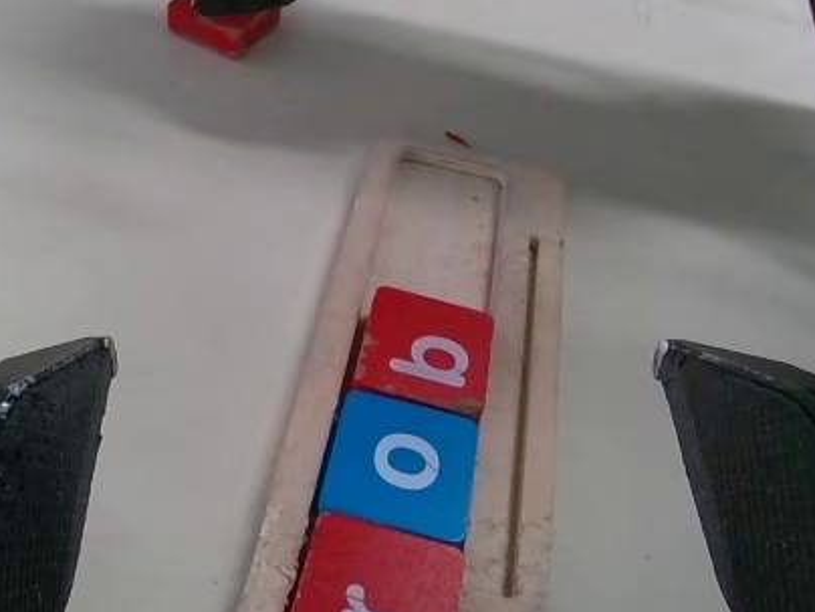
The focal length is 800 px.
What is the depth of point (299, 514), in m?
0.156
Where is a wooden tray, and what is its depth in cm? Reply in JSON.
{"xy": [535, 489], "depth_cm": 16.6}
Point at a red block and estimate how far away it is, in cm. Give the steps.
Location: (220, 21)
Opposite edges: (167, 8), (264, 36)
Apparent span = sqrt((264 - 167)^2 + (36 - 8)^2) = 101 px
True span: about 3.5 cm
Distance from the camera = focal length * true span / apparent span = 800 * 3.5 / 101 = 27.7 cm
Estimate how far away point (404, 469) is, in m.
0.160
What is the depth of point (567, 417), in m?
0.185
